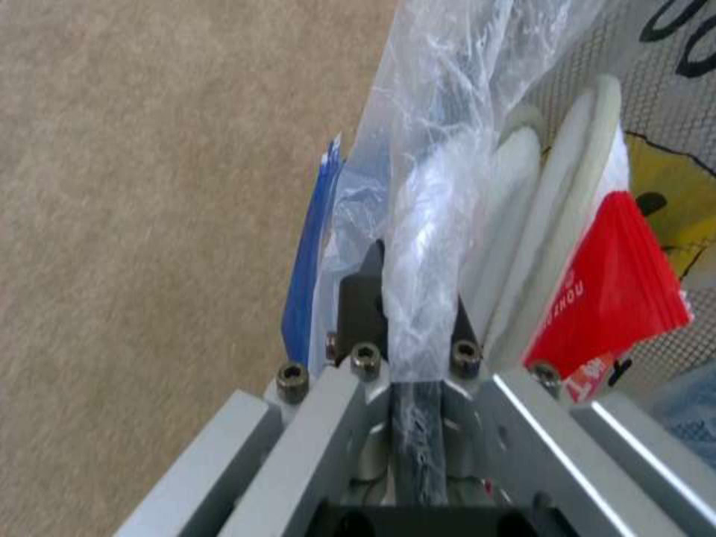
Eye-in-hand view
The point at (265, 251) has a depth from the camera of 43.3 cm.
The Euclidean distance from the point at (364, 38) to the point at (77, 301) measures 46.6 cm.
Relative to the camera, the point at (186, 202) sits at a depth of 43.2 cm.
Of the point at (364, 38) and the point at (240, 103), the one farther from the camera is the point at (364, 38).
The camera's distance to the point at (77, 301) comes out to 37.7 cm.
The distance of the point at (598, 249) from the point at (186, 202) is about 42.3 cm.
